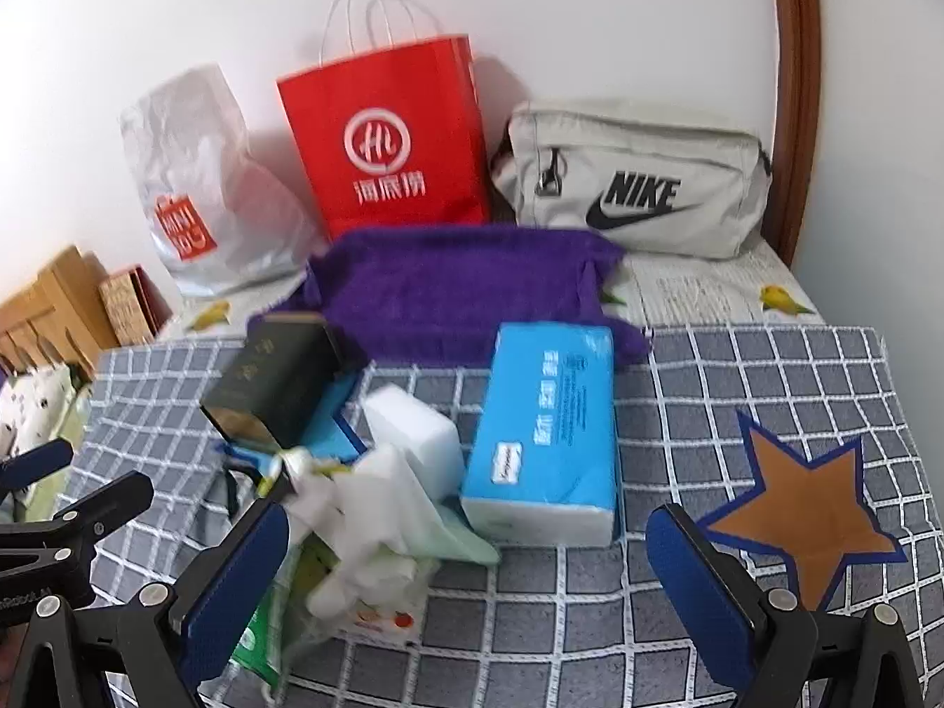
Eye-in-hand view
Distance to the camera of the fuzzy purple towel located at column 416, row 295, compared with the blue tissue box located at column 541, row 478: farther.
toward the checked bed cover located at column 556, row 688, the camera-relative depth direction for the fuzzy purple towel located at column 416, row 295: closer
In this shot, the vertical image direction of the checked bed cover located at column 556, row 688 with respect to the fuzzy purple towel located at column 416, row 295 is down.
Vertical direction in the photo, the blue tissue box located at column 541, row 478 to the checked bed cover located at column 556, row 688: down.
